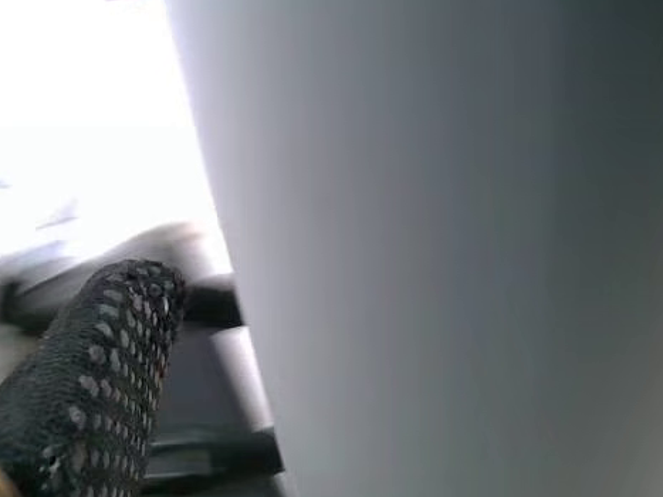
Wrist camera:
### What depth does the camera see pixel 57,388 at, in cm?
Its depth is about 7.3 cm.

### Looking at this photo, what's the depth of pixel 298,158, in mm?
76 mm from the camera.

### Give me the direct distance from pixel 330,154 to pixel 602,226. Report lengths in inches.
The distance is about 1.2 in.

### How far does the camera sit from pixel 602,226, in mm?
It's roughly 61 mm from the lens.

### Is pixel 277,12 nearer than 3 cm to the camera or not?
No

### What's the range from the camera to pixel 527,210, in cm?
6.0 cm or so.

